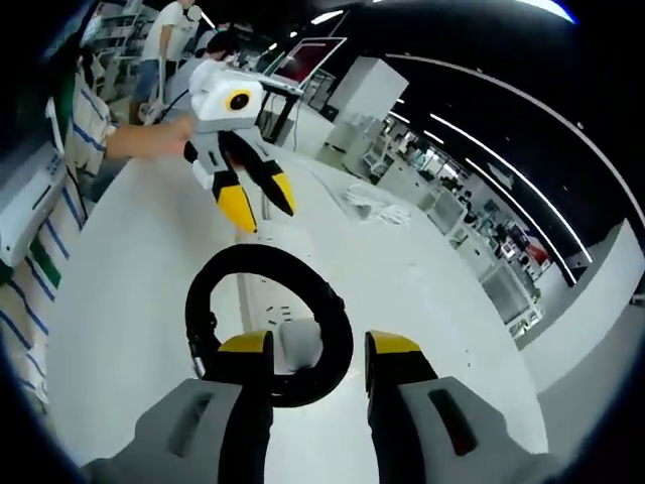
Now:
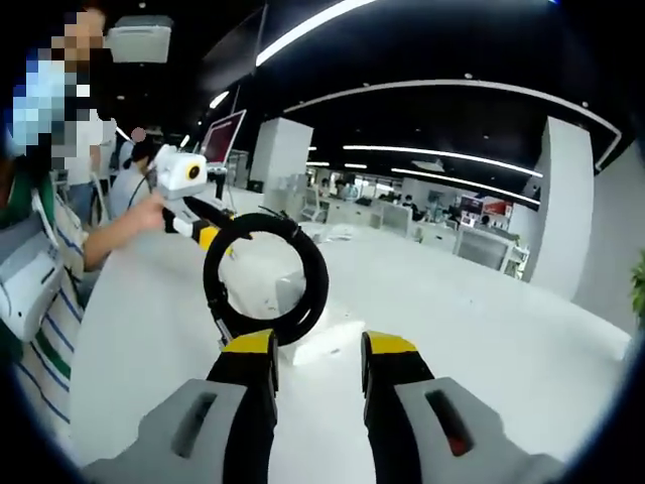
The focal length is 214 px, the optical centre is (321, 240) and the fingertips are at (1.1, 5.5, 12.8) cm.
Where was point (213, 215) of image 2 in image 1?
[252, 162]
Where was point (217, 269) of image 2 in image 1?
[210, 292]
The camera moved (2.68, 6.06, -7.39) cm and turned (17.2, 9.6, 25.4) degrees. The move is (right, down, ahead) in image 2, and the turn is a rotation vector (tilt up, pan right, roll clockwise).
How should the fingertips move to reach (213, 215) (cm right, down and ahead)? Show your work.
Match in image 1: (252, 162)
Lens distortion: small
Without the rotation = (252, 162) rotated by (-17.2, -9.6, -25.4) degrees = (200, 270)
Shift in y = 270 − 215 = 55 px
Pixels from centre = 270 − 240 = 30 px
Depth = (focal length × move down − pixels from centre × move ahead) / shift = (214 × 6.06 − 30 × (-7.39)) / 55 = (1296.84 − (-221.7)) / 55 = 1518.54 / 55 = 27.6 cm
Right of the camera ≈ -15.4 cm
Down from the camera ≈ -3.6 cm
From the fingertips = (right, down, depth) − fingertips = (-15.4, -3.6, 27.6) − (1.1, 5.5, 12.8) = (-16.5, -9.1, 14.8) cm
Between the fingers? no
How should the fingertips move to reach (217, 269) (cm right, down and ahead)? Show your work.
Match in image 1: (210, 292)
Lens distortion: significant, but it mostly cancels in the depth
Without the rotation = (210, 292) rotated by (-17.2, -9.6, -25.4) degrees = (196, 445)
Shift in y = 445 − 269 = 176 px
Pixels from centre = 445 − 240 = 205 px
Depth = (focal length × move down − pixels from centre × move ahead) / shift = (214 × 6.06 − 205 × (-7.39)) / 176 = (1296.84 − (-1514.95)) / 176 = 2811.79 / 176 = 16.0 cm
Right of the camera ≈ -8.6 cm
Down from the camera ≈ 2.4 cm
From the fingertips = (right, down, depth) − fingertips = (-8.6, 2.4, 16.0) − (1.1, 5.5, 12.8) = (-9.7, -3.1, 3.2) cm
Between the fingers? no
